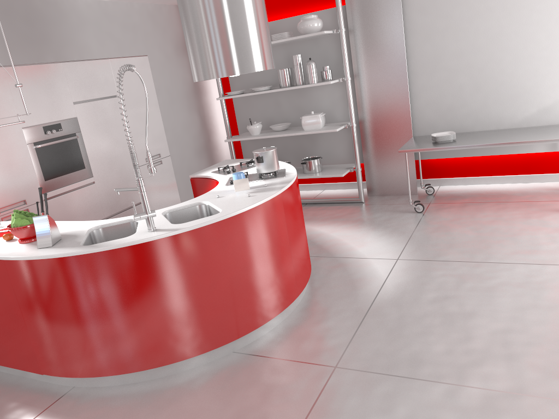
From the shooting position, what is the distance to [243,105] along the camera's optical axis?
6.33 m

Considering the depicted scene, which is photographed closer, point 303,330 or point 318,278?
point 303,330

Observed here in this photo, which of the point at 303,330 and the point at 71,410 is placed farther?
the point at 303,330

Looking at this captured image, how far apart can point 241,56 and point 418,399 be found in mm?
2476

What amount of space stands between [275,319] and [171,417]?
96 centimetres

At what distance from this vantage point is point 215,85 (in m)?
6.70

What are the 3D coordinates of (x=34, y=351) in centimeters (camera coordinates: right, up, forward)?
(-149, -86, 293)

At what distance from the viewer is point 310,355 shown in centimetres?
287

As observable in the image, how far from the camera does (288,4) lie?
5949 mm

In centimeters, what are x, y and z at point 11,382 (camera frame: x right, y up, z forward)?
(-173, -112, 313)

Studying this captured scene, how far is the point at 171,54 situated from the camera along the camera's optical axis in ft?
19.3

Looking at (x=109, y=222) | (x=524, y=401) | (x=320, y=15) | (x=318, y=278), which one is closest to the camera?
(x=524, y=401)

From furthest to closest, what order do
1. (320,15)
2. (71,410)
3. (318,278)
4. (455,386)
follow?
(320,15)
(318,278)
(71,410)
(455,386)

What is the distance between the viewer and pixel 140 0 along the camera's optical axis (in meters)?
5.29

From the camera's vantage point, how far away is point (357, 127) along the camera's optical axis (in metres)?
5.75

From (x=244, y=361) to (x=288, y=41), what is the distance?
3749 millimetres

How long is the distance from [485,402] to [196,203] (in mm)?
2045

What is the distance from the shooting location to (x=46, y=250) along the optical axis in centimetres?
274

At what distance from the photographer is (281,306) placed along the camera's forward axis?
3.24 metres

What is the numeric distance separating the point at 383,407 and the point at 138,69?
4476 mm

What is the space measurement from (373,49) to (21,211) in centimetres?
393

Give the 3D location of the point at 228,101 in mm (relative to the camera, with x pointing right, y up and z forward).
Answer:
(-713, 1506, 6763)

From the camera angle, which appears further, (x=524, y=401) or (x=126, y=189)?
(x=126, y=189)
